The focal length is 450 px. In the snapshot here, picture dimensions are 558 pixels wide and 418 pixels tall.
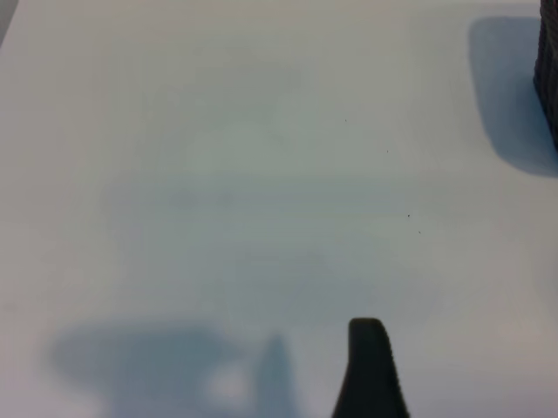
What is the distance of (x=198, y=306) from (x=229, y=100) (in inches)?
6.32

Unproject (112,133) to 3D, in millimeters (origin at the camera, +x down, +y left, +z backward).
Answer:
(-47, 125, -330)

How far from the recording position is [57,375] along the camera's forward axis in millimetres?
246

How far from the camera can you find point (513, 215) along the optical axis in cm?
29.6

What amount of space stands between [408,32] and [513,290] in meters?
0.229

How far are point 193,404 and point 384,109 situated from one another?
0.780ft

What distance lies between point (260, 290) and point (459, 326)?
117mm

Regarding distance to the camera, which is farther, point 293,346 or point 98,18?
point 98,18

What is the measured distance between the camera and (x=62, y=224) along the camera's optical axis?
292 millimetres

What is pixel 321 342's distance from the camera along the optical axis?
10.01 inches

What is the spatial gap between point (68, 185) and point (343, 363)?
21.2 cm

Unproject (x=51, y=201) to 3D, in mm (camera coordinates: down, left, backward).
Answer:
(3, 155, -300)

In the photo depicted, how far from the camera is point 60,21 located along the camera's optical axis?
39.3 centimetres

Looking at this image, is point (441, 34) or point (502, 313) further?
point (441, 34)

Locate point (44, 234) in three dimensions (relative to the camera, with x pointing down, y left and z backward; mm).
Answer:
(24, 153, -288)

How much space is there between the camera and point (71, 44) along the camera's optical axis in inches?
14.85

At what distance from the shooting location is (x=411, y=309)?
264mm

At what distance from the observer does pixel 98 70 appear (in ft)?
1.187

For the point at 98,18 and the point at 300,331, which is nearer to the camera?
the point at 300,331

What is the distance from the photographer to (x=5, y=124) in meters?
0.334

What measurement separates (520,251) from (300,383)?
159mm
